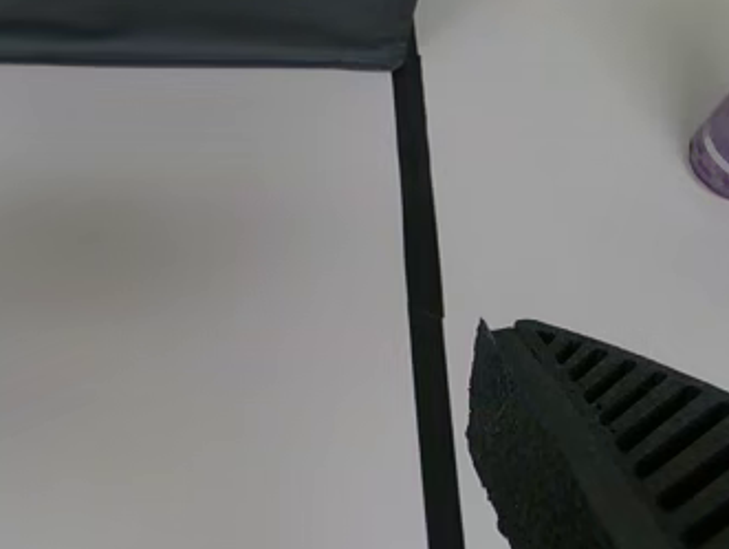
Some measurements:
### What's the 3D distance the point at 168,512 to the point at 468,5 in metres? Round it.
0.37

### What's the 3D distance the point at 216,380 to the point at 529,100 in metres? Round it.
0.26

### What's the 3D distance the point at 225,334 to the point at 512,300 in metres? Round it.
0.16

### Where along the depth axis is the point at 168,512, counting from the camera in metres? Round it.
0.41

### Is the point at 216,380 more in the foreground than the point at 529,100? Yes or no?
Yes

